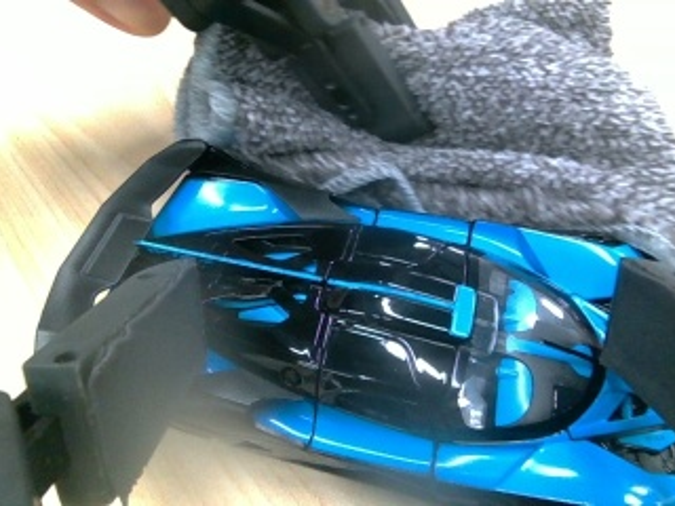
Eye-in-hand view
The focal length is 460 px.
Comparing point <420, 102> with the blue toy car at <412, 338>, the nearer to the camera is the blue toy car at <412, 338>.
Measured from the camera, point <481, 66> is 11.6 cm away.
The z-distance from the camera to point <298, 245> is 10.7 cm.
